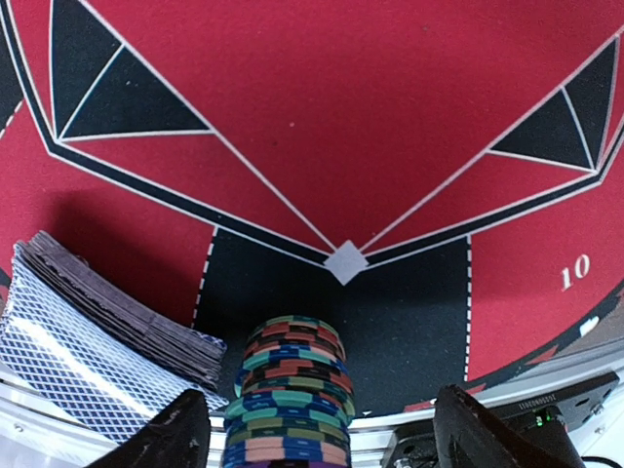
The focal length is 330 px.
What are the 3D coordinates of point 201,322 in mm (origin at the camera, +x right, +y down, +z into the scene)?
(-45, 35, 121)

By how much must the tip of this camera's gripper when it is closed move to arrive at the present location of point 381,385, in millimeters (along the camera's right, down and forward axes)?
(29, 18, 51)

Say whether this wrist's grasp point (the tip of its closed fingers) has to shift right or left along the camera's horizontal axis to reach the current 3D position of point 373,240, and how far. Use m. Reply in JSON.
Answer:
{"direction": "right", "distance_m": 0.017}

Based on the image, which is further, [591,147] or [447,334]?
[447,334]

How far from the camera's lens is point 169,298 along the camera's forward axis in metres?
0.12

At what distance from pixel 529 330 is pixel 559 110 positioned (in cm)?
10.3

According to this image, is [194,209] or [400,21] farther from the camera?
[194,209]

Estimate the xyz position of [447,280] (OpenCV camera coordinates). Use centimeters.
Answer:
(4.9, 1.8, 11.8)

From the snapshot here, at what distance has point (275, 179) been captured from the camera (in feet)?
0.32

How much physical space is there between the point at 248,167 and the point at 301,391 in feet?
0.22

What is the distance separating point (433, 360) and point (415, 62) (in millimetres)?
122

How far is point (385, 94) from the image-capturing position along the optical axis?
0.09 meters

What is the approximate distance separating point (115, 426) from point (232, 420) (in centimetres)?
5.8

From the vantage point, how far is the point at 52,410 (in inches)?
6.26

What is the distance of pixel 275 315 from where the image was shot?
0.12m

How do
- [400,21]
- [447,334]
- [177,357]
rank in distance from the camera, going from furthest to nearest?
1. [447,334]
2. [177,357]
3. [400,21]

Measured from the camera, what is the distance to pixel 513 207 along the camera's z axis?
0.347 feet

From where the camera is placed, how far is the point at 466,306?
124 mm

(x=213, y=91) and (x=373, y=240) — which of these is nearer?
(x=213, y=91)

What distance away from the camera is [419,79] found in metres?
0.09

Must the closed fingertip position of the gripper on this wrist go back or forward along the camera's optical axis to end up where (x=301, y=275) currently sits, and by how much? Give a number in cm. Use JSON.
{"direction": "forward", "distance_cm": 2.1}

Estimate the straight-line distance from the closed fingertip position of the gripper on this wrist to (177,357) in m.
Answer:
0.05

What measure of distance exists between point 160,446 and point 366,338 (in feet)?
0.29

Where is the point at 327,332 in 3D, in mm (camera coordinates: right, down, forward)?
(4, 37, 118)

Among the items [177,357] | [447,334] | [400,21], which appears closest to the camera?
[400,21]

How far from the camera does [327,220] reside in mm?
105

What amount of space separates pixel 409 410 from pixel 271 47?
17.6cm
